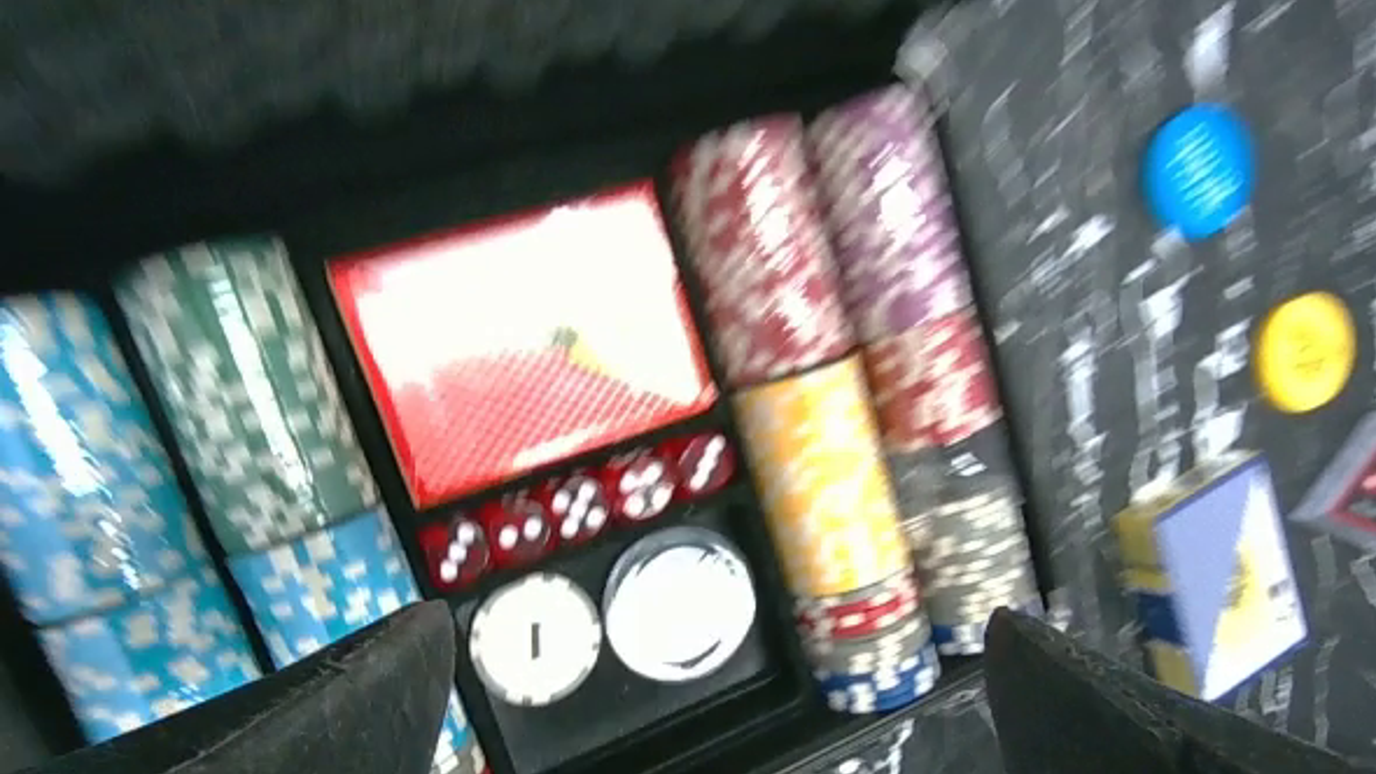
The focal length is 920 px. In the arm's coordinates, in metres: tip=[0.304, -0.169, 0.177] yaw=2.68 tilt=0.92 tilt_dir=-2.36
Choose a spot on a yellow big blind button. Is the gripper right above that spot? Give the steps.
Yellow big blind button: pixel (1309, 339)
Going straight down, the gripper lands at: (541, 571)
Gap right in the image ≈ 0.339 m
Gap up in the image ≈ 0.096 m
Image right, in the arm's axes = (cos(yaw), sin(yaw)) = (cos(2.68), sin(2.68)) = (-0.895, 0.445)
Image up, in the arm's axes = (-sin(yaw), cos(yaw)) = (-0.445, -0.895)
Move = gap right × image right + gap up × image up = 0.339 × (-0.895, 0.445) + 0.096 × (-0.445, -0.895) = (-0.346, 0.065) m
New position = tip + move = (0.304, -0.169) + (-0.346, 0.065) = (-0.042, -0.104) m
Distance to move = √((-0.346)² + 0.065²) = 0.352 m
Lined up (within 0.02 m)? 0.352 ≥ 0.02, so no
